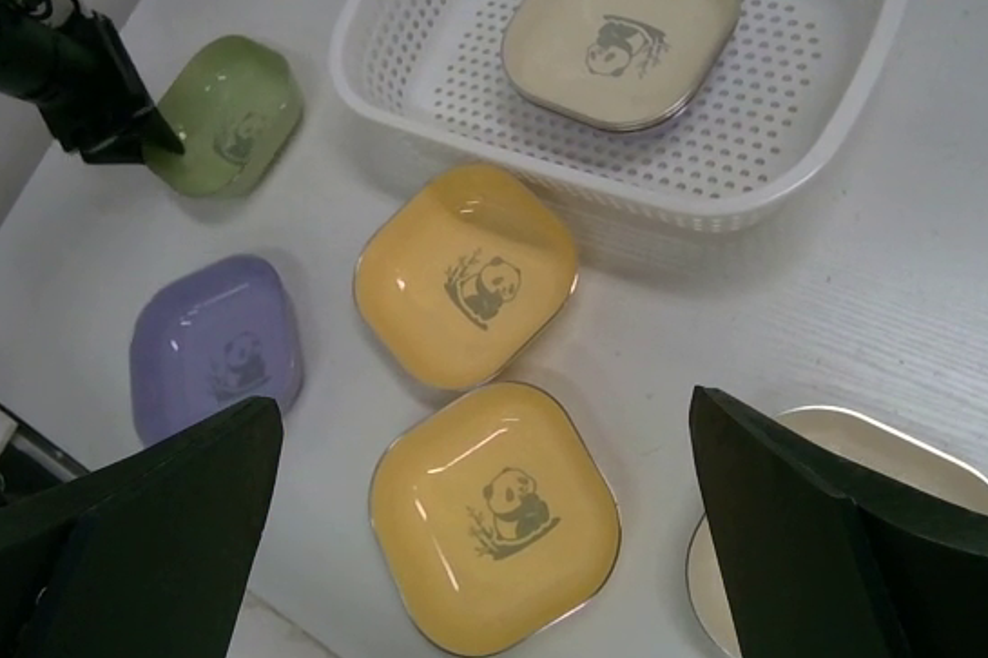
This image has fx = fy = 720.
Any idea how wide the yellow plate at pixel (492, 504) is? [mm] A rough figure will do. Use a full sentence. The true width of the yellow plate at pixel (492, 504) is 139 millimetres.
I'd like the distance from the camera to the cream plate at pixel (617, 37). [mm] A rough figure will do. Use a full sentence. In camera coordinates, the cream plate at pixel (617, 37) has a depth of 510 millimetres.
